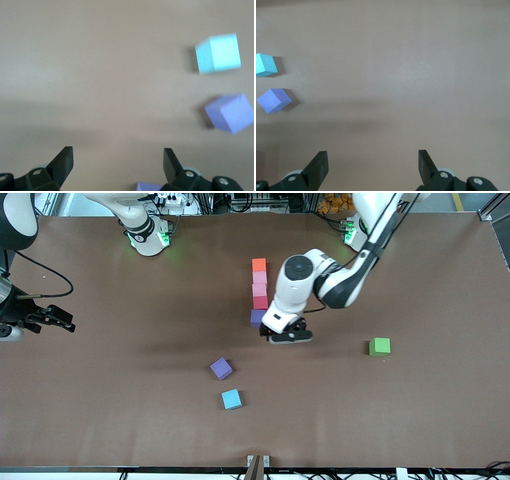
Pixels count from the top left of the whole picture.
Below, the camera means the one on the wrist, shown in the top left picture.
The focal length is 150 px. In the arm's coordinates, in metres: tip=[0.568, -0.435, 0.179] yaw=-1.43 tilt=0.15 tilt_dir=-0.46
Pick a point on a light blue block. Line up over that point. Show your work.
Light blue block: pixel (218, 53)
Spot straight below the gripper: (117, 127)
Gap right in the picture ≈ 0.203 m
Gap up in the picture ≈ 0.151 m
Picture right, in the arm's axes = (cos(yaw), sin(yaw)) = (cos(-1.43), sin(-1.43)) = (0.140, -0.990)
Picture up, in the arm's axes = (-sin(yaw), cos(yaw)) = (0.990, 0.140)
Move = gap right · picture right + gap up · picture up = 0.203 · (0.140, -0.990) + 0.151 · (0.990, 0.140) = (0.178, -0.180) m
New position = tip + move = (0.568, -0.435) + (0.178, -0.180) = (0.746, -0.615) m
Length of the move = √(0.178² + (-0.180)²) = 0.253 m
Lined up before moving (within 0.02 m)? 0.253 ≥ 0.02, so no
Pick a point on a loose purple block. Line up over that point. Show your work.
Loose purple block: pixel (231, 112)
Spot straight below the gripper: (117, 127)
Gap right in the picture ≈ 0.227 m
Gap up in the picture ≈ 0.032 m
Picture right, in the arm's axes = (cos(yaw), sin(yaw)) = (cos(-1.43), sin(-1.43)) = (0.140, -0.990)
Picture up, in the arm's axes = (-sin(yaw), cos(yaw)) = (0.990, 0.140)
Move = gap right · picture right + gap up · picture up = 0.227 · (0.140, -0.990) + 0.032 · (0.990, 0.140) = (0.063, -0.220) m
New position = tip + move = (0.568, -0.435) + (0.063, -0.220) = (0.631, -0.655) m
Length of the move = √(0.063² + (-0.220)²) = 0.229 m
Lined up before moving (within 0.02 m)? 0.229 ≥ 0.02, so no
